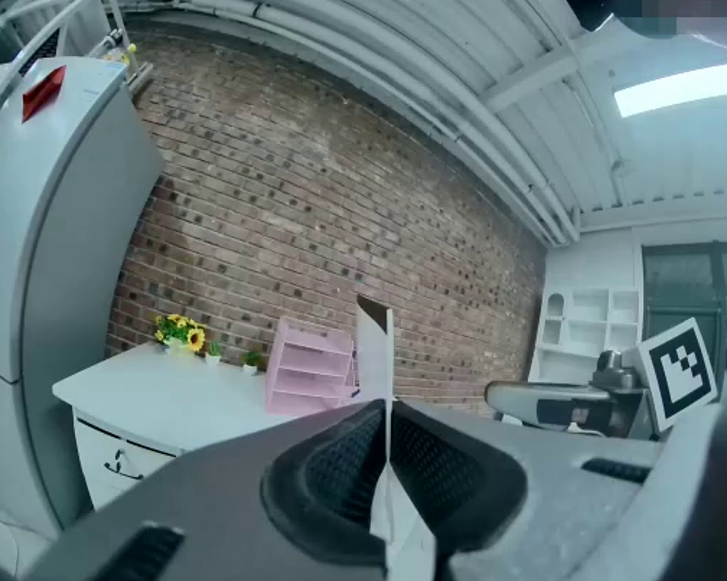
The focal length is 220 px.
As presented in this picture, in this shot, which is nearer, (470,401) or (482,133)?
(482,133)

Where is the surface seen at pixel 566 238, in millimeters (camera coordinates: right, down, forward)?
(2266, -610, 1845)

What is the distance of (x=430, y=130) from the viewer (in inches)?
54.79

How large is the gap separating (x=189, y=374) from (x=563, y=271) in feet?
10.78

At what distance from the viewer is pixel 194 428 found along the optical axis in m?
0.40

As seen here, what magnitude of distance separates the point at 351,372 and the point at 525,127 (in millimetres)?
2188

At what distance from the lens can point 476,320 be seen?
1542 millimetres

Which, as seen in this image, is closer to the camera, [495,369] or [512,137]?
[512,137]

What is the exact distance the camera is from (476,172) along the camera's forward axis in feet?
5.28

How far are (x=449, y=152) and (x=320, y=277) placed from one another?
140.7 cm

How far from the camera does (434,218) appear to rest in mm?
1373

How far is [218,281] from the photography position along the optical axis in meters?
0.86

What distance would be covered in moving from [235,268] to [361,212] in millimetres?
688

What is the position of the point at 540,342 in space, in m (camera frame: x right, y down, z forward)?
(1.785, 0.523, 1.775)

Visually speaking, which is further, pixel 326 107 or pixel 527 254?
pixel 527 254

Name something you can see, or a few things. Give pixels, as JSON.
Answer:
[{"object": "notebook", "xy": [378, 365]}]

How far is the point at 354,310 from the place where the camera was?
1.12 meters

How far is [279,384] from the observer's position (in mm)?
629
